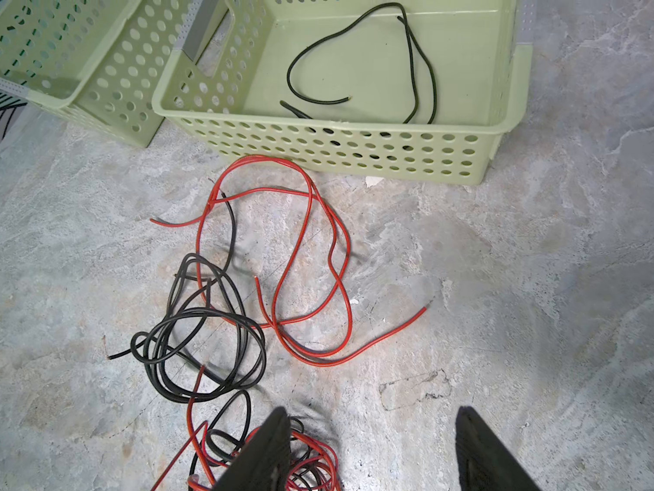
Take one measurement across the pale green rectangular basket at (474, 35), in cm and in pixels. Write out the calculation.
True span: about 30.1 cm
Edges: (154, 92), (527, 92)
Span in the image = 527 - 154 = 373 px
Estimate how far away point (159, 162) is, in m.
0.347
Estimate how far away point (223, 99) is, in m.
0.316
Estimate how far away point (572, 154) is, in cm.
25.8
